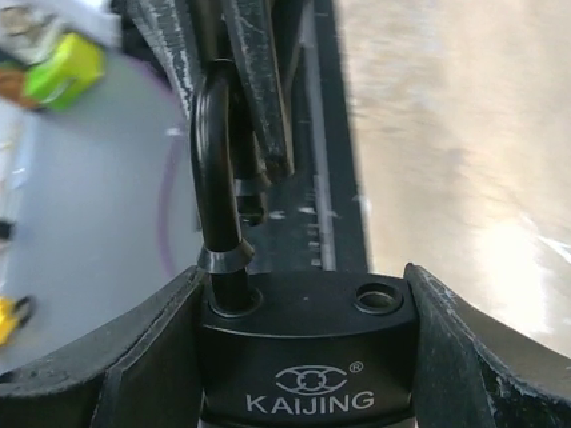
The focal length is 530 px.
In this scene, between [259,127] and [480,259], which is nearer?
[259,127]

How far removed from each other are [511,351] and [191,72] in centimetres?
8.5

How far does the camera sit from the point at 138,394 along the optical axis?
0.272ft

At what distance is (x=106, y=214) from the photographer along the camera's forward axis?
59.2 cm

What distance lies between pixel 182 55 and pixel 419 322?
0.08 metres

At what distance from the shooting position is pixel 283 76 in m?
0.13

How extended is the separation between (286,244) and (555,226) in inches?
7.54

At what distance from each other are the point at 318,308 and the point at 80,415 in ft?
0.21

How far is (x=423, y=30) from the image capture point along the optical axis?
385mm

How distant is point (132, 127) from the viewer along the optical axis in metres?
0.62

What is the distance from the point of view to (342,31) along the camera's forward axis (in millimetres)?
443

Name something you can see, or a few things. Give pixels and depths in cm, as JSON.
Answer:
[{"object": "black KAIJING padlock", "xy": [310, 372], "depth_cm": 11.3}]

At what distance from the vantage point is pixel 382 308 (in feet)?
0.39

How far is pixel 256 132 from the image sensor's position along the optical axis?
4.77 inches

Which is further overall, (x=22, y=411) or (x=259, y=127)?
(x=259, y=127)

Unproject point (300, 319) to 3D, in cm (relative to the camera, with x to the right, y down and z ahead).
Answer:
(0.3, 2.3, 11.6)

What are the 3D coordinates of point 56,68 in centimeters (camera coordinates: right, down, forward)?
(-30.0, -19.1, 70.1)

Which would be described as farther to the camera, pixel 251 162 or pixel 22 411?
pixel 251 162
